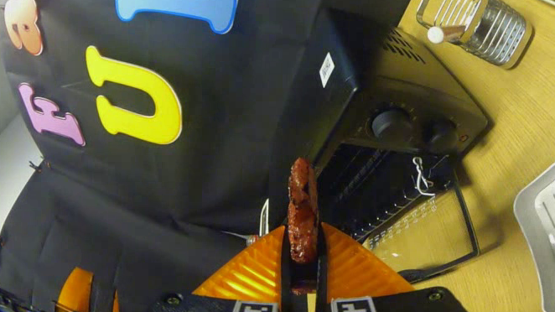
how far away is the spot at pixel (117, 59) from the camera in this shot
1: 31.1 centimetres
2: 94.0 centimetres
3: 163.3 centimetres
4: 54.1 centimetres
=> 4
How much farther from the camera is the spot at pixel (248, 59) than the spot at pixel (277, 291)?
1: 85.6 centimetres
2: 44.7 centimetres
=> 2
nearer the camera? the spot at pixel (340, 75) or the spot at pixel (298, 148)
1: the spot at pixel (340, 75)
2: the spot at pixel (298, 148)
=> 1
